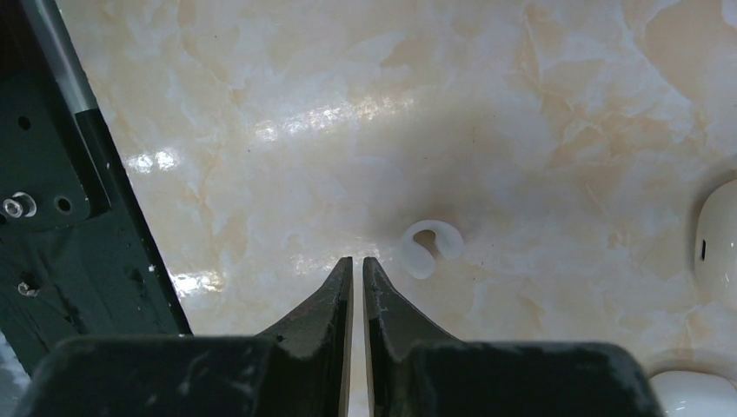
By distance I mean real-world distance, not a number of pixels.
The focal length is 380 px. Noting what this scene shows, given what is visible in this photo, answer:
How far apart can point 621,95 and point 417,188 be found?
0.279 feet

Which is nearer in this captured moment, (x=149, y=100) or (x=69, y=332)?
(x=149, y=100)

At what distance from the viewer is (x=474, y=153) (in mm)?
155

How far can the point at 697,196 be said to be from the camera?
148 millimetres

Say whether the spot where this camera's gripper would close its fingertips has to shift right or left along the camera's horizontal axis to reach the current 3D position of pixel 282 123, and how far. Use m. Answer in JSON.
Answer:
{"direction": "left", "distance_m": 0.034}

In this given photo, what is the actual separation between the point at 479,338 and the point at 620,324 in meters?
0.063

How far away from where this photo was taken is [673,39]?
0.132m

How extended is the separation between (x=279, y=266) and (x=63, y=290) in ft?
0.420

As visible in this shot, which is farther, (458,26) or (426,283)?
(426,283)

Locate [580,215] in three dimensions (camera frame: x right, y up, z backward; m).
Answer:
(0.089, -0.002, -0.157)

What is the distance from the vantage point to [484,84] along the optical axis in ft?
0.480

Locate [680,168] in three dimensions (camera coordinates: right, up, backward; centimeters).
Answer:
(12.2, 1.7, -14.5)

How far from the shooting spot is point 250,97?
16.2 centimetres

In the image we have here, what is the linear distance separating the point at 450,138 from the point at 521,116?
2.9 centimetres

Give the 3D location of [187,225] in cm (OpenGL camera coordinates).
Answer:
(-9.1, -0.7, -18.7)

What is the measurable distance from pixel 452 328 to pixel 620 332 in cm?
7.6

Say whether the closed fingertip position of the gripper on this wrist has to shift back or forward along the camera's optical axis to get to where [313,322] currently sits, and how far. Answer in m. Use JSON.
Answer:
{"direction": "back", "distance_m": 0.067}

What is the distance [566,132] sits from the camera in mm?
147

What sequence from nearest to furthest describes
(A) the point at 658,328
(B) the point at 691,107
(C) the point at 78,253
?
(B) the point at 691,107 < (A) the point at 658,328 < (C) the point at 78,253

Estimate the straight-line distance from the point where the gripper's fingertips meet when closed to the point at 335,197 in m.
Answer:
0.036

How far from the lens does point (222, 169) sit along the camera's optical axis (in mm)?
175

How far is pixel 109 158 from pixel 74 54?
0.158 feet

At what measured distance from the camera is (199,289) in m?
0.199

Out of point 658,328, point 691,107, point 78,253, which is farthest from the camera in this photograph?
point 78,253

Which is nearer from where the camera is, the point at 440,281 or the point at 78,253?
the point at 440,281

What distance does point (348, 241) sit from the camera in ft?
0.581

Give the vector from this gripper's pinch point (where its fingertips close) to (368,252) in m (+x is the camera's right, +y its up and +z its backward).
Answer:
(0.004, 0.001, -0.028)
